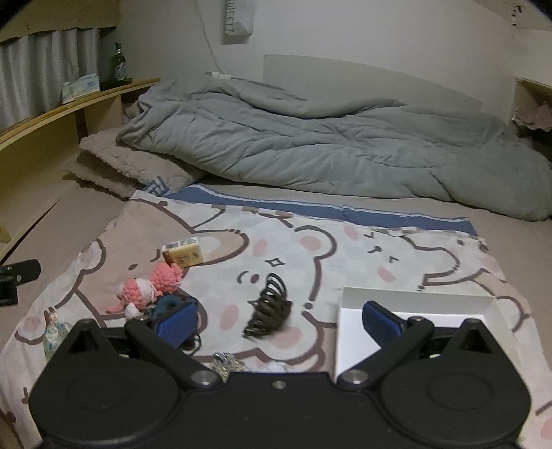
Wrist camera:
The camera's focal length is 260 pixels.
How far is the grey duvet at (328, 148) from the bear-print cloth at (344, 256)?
Just about 41.4cm.
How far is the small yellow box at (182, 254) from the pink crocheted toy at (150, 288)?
Just about 9.4cm.
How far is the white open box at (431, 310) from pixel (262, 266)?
Just about 32.5cm.
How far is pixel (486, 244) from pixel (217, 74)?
Just about 116.6cm.
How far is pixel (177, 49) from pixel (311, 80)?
Just about 70.9cm.
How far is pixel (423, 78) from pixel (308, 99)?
Just about 61.3cm.
